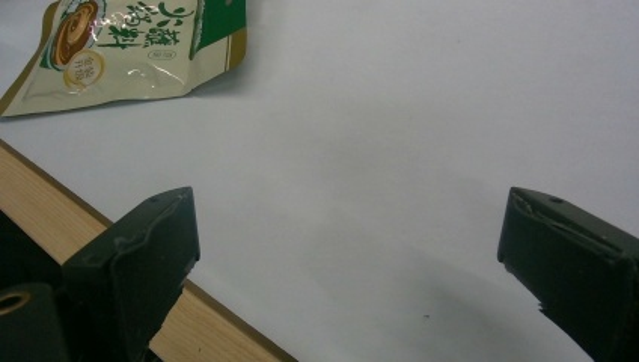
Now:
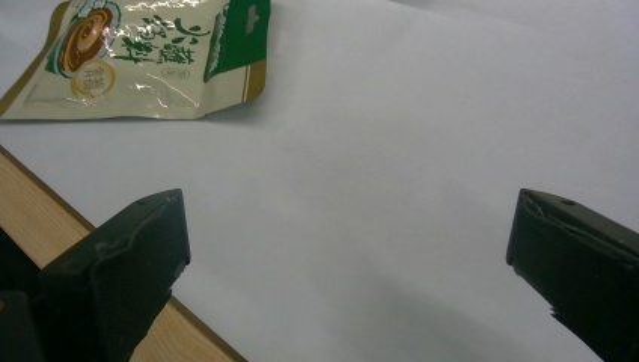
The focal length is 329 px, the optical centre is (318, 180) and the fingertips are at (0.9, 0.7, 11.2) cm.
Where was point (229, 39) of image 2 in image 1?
[210, 14]
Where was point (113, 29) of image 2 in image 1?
[99, 19]
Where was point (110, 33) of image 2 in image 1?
[97, 24]
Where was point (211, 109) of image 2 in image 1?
[197, 83]
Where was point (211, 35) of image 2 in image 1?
[194, 14]
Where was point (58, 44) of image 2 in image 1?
[50, 41]
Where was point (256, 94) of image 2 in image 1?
[238, 61]
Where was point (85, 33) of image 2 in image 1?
[73, 27]
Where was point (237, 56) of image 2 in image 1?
[218, 28]
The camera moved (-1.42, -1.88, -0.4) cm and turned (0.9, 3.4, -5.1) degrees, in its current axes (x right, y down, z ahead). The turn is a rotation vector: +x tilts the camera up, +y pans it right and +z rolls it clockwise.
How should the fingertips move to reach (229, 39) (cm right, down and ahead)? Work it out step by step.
Match in image 1: (210, 14)
Lens distortion: small
Corrected for the turn = (210, 14) rotated by (-0.9, -3.4, 5.1) degrees = (204, 7)
Disparity in y = 7 - 39 = -32 px
Pixels from centre = 7 - 180 = -173 px
Depth = (focal length · move down - pixels from centre · move ahead) / disparity = (329 · (-1.88) - (-173) · (-0.4)) / (-32) = (-618.52 - 69.2) / (-32) = -687.72 / (-32) = 21.5 cm
Right of the camera = (x - centre x) · depth / focal length = (229 - 318) · 21.5 / 329 = -5.8 cm
Down from the camera = (y - centre y) · depth / focal length = (39 - 180) · 21.5 / 329 = -9.2 cm
Offset = (right, down, depth) - fingertips = (-5.8, -9.2, 21.5) - (0.9, 0.7, 11.2) = (-6.7, -9.9, 10.3) cm
Is that point where the fingertips would close? no
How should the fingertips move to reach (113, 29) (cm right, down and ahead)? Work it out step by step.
Match in image 1: (99, 19)
Lens distortion: small
Corrected for the turn = (99, 19) rotated by (-0.9, -3.4, 5.1) degrees = (87, -1)
Disparity in y = -1 - 29 = -30 px
Pixels from centre = -1 - 180 = -181 px
Depth = (focal length · move down - pixels from centre · move ahead) / disparity = (329 · (-1.88) - (-181) · (-0.4)) / (-30) = (-618.52 - 72.4) / (-30) = -690.92 / (-30) = 23.0 cm
Right of the camera ≈ -14.5 cm
Down from the camera ≈ -10.7 cm
Offset = (right, down, depth) - fingertips = (-14.5, -10.7, 23.0) - (0.9, 0.7, 11.2) = (-15.4, -11.4, 11.8) cm
Is that point where the fingertips would close? no
